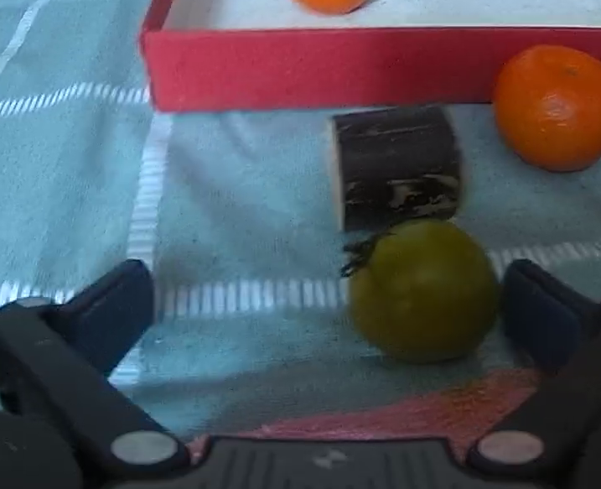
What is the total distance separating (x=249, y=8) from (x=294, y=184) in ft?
0.430

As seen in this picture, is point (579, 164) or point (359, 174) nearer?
point (359, 174)

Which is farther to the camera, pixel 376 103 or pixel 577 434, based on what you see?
pixel 376 103

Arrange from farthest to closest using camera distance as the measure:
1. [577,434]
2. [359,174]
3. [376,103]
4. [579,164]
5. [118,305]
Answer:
[376,103] → [579,164] → [359,174] → [118,305] → [577,434]

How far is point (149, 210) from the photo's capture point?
0.627ft

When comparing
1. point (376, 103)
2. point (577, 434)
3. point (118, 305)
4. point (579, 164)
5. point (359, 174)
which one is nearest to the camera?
point (577, 434)

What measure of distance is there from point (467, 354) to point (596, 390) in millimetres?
75

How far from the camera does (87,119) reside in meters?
0.225

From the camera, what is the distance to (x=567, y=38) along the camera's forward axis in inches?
7.76

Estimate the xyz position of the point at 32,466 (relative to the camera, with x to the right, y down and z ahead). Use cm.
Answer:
(-2.8, 2.5, 6.0)

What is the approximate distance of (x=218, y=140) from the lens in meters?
0.216

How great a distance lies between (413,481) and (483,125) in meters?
0.174

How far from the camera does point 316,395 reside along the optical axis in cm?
14.5

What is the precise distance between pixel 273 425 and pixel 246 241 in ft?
0.200

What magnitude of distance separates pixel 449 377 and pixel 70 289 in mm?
103

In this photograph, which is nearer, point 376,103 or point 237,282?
point 237,282

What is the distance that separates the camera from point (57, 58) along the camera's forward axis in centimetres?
26.1

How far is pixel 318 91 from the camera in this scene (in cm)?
21.7

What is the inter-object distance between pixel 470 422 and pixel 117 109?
17.1 centimetres

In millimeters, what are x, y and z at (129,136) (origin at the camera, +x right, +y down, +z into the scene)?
(-62, -38, 218)

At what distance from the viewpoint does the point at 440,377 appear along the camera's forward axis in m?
0.146

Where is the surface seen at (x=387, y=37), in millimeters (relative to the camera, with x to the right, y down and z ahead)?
(29, -69, 199)

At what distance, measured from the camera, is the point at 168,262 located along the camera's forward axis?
0.578 ft
